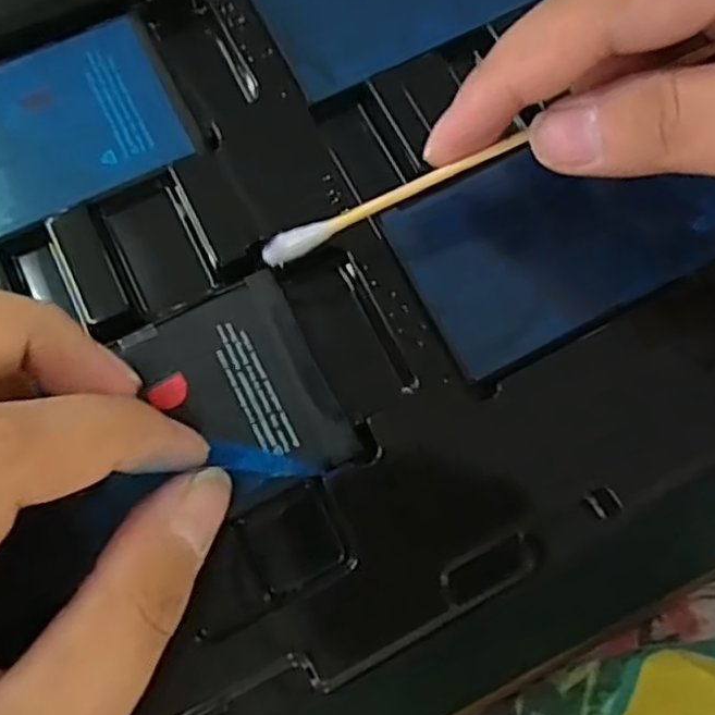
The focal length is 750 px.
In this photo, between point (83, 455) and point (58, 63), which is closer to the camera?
point (83, 455)

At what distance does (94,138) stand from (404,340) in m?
0.097

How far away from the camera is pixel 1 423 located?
0.404ft

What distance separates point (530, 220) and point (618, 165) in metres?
0.044

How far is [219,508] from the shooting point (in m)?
0.155

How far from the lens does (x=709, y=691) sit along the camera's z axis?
0.215 m

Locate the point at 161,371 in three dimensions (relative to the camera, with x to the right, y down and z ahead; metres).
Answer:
(-0.047, 0.003, 0.180)

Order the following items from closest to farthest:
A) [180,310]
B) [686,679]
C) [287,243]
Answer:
[287,243] → [180,310] → [686,679]

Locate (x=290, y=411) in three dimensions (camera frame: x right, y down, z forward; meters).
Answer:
(-0.016, 0.012, 0.180)

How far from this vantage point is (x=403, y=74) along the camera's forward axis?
199 millimetres

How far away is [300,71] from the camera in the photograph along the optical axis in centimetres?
19.8

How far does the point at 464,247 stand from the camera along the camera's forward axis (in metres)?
0.192

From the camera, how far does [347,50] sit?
197 millimetres

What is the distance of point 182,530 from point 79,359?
0.039m

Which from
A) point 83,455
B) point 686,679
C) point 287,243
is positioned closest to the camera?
point 83,455

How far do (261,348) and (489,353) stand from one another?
5.6 centimetres

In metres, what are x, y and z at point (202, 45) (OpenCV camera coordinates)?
(-0.044, -0.090, 0.206)

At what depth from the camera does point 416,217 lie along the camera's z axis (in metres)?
0.191

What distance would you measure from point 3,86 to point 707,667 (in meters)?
0.250

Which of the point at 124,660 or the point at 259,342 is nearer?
the point at 124,660

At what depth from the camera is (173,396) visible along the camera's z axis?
0.583ft

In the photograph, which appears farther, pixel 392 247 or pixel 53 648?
pixel 392 247

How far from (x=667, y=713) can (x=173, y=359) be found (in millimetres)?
168
